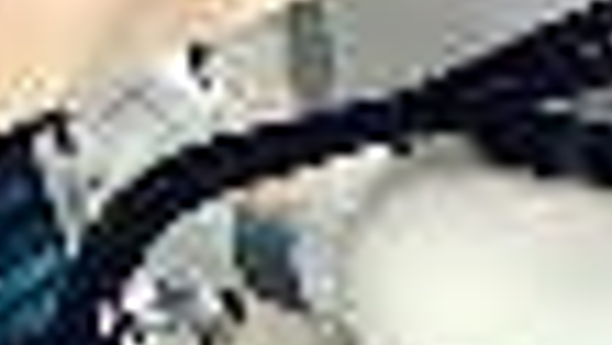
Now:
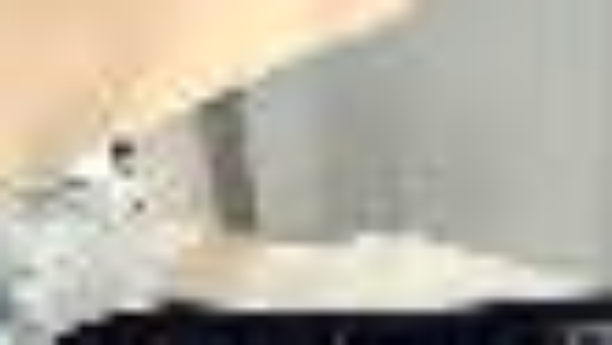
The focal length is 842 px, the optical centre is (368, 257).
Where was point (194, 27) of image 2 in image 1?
out of view
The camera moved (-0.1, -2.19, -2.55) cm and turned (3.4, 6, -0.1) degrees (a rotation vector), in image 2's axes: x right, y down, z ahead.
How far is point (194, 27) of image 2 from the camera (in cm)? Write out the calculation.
Same point in image 1: out of view, so can't triangulate
Depth by eye ~ 52.7 cm
